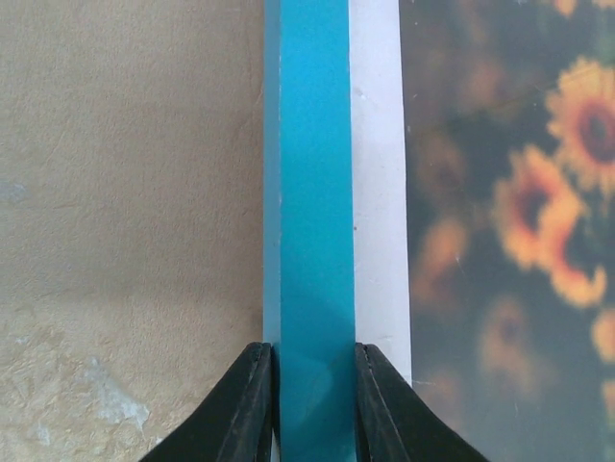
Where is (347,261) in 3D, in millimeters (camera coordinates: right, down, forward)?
(9, 6, 84)

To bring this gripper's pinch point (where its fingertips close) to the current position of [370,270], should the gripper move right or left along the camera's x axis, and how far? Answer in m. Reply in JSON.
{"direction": "right", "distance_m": 0.025}

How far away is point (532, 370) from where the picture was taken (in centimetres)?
17.2

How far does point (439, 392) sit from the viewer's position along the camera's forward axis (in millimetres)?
163

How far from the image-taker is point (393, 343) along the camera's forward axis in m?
0.161

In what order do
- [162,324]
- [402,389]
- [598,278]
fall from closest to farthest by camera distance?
[402,389]
[162,324]
[598,278]

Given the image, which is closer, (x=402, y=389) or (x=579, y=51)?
(x=402, y=389)

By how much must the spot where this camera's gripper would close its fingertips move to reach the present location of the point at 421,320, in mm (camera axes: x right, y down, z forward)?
(48, 5, 69)

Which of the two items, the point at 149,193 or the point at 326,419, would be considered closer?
the point at 326,419

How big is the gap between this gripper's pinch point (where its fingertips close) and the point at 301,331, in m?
0.019

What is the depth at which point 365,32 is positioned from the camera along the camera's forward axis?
0.563 ft

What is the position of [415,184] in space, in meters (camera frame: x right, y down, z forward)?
(0.048, -0.022, 0.170)

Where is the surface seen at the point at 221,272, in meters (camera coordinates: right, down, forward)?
(-0.039, 0.018, 0.167)

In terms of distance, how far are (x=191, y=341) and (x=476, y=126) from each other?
0.164 metres

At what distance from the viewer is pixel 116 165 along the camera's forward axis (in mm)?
164

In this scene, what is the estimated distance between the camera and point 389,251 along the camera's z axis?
165 mm

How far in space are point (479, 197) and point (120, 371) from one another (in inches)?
6.99

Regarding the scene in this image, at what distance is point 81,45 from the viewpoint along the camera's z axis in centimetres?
16.6

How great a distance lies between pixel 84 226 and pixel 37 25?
0.092 m

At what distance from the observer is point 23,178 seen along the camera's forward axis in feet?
0.518

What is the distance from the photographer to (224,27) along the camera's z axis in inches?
6.95

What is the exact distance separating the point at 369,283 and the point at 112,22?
0.165 meters

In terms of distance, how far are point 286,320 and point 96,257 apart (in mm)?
116

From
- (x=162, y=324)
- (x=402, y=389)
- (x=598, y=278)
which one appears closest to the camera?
(x=402, y=389)

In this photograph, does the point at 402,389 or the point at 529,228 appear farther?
the point at 529,228

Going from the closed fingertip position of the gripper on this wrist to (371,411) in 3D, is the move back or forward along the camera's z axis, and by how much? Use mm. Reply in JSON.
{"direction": "back", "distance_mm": 25}
